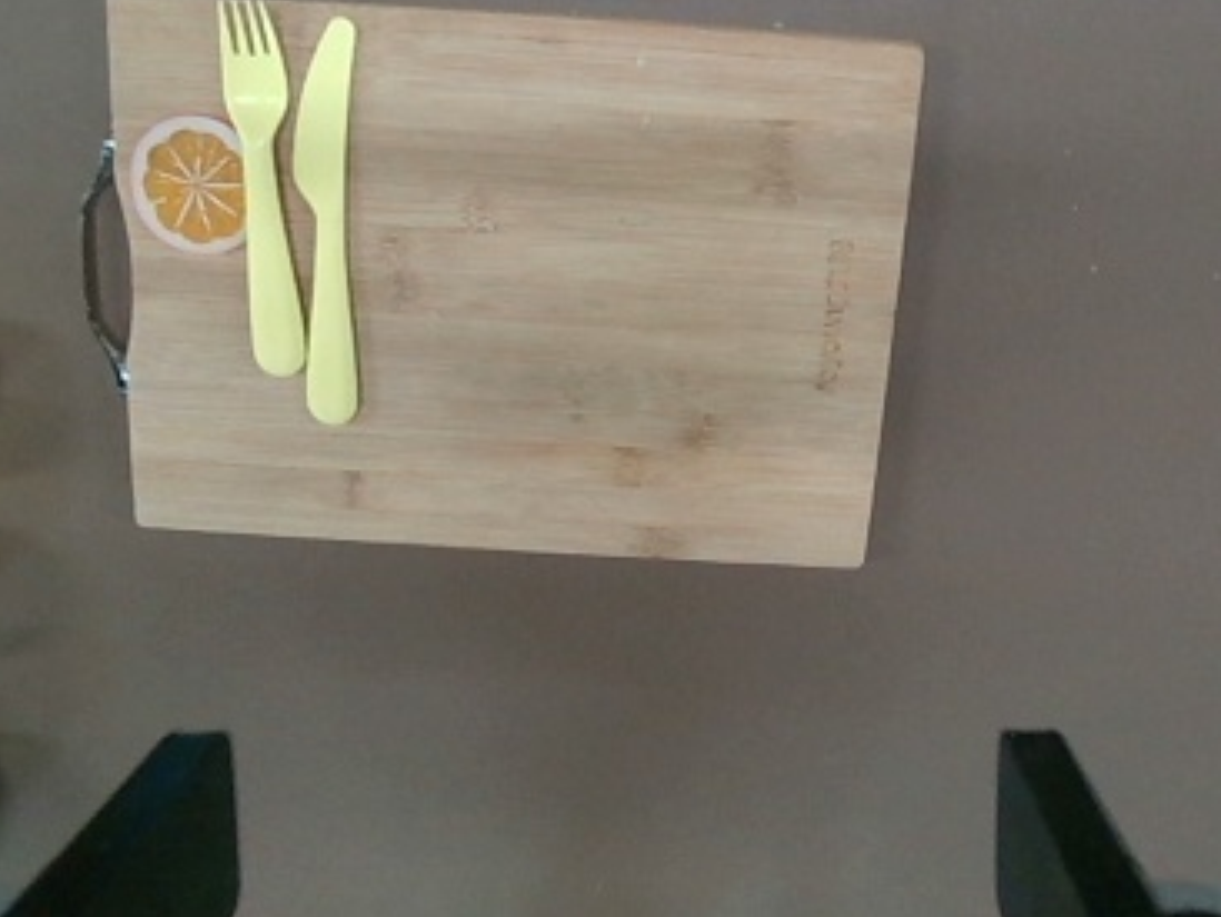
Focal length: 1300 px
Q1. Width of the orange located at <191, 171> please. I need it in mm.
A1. 46 mm

